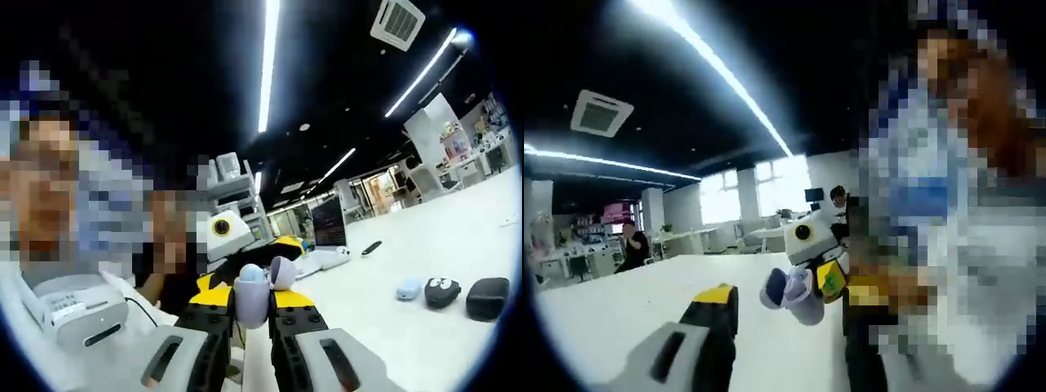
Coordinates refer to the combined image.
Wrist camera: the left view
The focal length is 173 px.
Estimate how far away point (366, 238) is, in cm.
73.3
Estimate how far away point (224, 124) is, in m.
2.48
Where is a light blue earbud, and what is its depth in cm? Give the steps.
Position in the image: (250, 273)
Edge pixels: (239, 272), (264, 272)
Size in the image = 264 - 239 = 25 px
Physical size ≈ 1.5 cm
Depth = focal length × physical size / size in the image = 173 × 1.5 / 25 = 10.4 cm
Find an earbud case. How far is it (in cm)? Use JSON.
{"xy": [251, 298], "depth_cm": 9.1}
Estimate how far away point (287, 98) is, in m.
2.21
